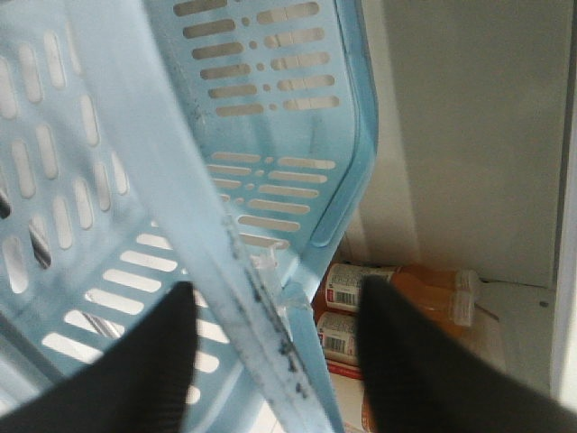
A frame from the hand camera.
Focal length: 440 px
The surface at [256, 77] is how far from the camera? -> About 34.1 centimetres.
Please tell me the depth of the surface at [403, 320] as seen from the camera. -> About 9.2 centimetres.
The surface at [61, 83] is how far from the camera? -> About 28.0 centimetres.
